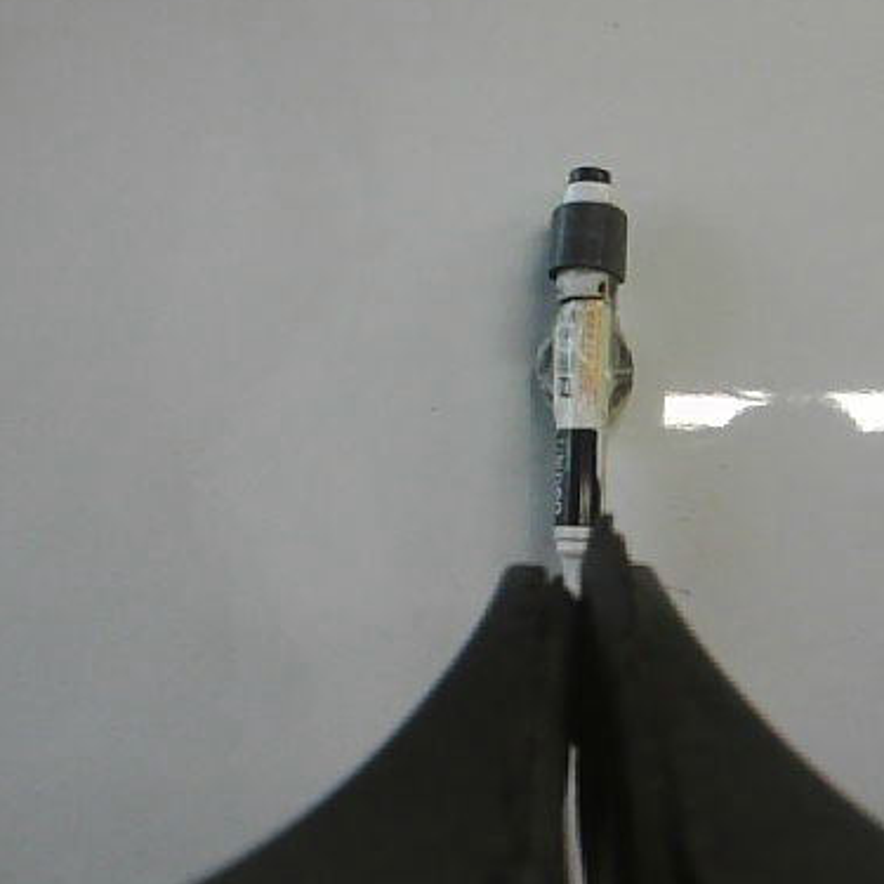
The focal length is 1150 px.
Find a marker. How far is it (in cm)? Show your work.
Location: (585, 364)
Endpoints: (541, 380), (630, 380)
Size in the image = 630 - 541 = 89 px
True size ≈ 2.8 cm
Depth = focal length × true size / size in the image = 1150 × 2.8 / 89 = 36.2 cm
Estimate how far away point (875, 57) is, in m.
0.377
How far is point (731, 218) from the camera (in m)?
0.370
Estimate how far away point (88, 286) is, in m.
0.368
